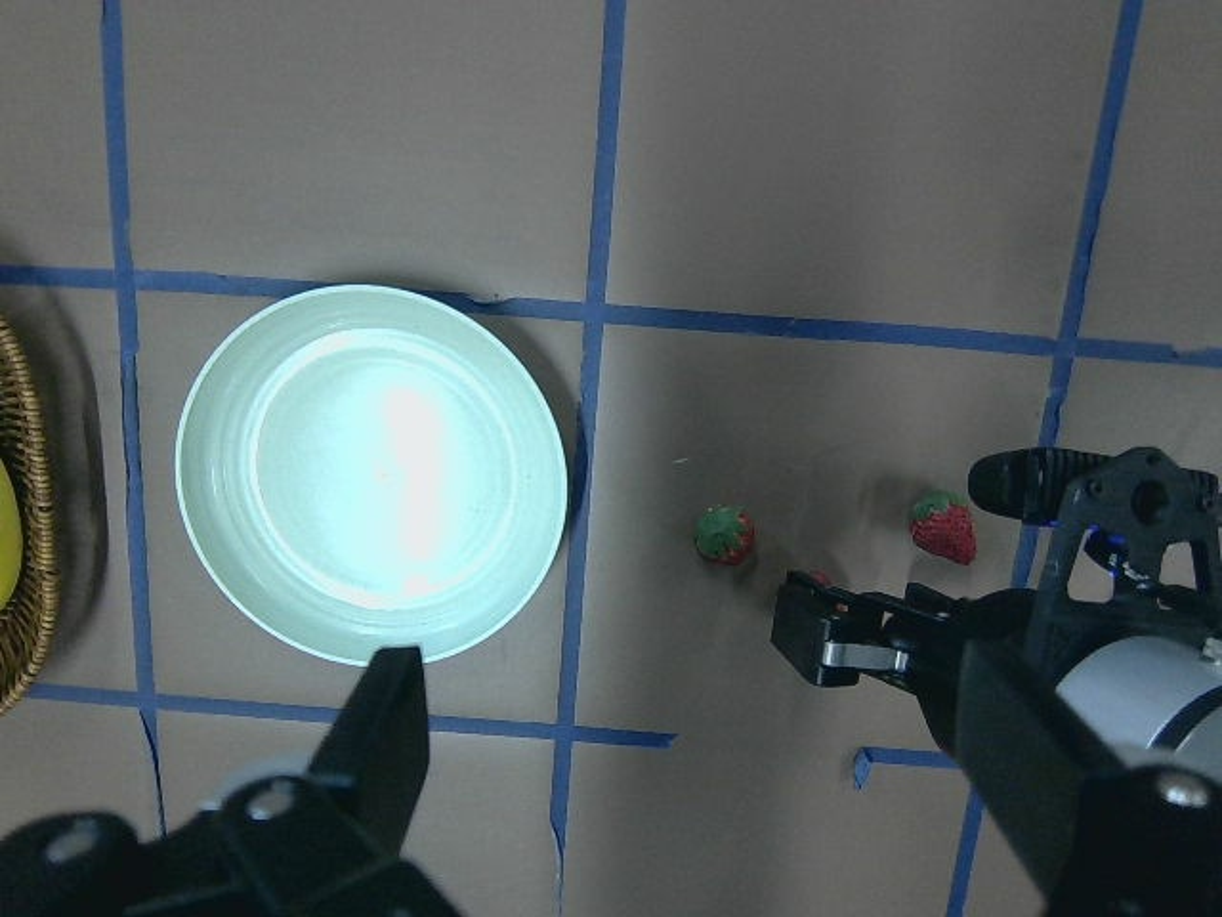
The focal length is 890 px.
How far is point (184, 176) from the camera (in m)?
0.436
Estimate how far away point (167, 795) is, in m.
0.517
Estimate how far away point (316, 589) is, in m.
0.473
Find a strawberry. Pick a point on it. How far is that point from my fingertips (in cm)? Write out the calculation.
Where the fingertips would meet: pixel (690, 671), depth: about 15.9 cm
Strawberry: pixel (940, 524), depth: about 44.1 cm
Forward = object depth - fingertip depth = 44.1 - 15.9 = 28.2 cm
Right of the fingertips: about 14.4 cm
Down from the fingertips: about -0.4 cm
Distance = sqrt(forward^2 + right^2 + down^2) = sqrt(28.2^2 + 14.4^2 + (-0.4)^2) = 31.7 cm
